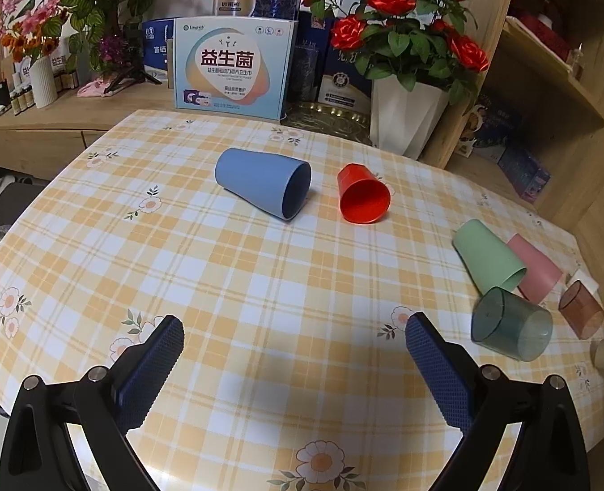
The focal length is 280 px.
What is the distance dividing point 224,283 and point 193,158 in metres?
0.23

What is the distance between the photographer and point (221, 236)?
30.2 centimetres

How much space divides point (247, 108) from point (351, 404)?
1.987ft

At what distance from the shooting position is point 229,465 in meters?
0.16

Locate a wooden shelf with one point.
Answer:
(563, 87)

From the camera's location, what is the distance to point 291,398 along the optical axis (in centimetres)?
20.4

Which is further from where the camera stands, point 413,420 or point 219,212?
point 219,212

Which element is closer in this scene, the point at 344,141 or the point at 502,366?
the point at 502,366

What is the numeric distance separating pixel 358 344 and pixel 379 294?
0.217 feet

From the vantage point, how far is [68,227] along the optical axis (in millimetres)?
262

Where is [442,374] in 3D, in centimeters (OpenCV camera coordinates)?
(4.8, 4.4, 7.8)

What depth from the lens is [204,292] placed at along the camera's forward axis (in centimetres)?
25.4

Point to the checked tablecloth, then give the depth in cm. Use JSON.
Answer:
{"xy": [250, 297], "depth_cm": 26.0}

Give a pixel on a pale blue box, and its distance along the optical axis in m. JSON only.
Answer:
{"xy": [232, 67], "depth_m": 0.499}

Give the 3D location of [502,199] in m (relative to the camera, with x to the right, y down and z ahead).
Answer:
(0.476, -0.104, 0.521)

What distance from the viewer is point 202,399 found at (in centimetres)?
18.8

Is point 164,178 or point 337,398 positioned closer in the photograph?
point 337,398

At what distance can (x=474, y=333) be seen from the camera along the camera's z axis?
263 mm

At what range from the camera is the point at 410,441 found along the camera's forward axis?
187 millimetres

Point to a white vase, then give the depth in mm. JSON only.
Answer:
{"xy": [407, 118], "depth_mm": 470}

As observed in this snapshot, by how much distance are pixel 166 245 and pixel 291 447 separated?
0.780 feet
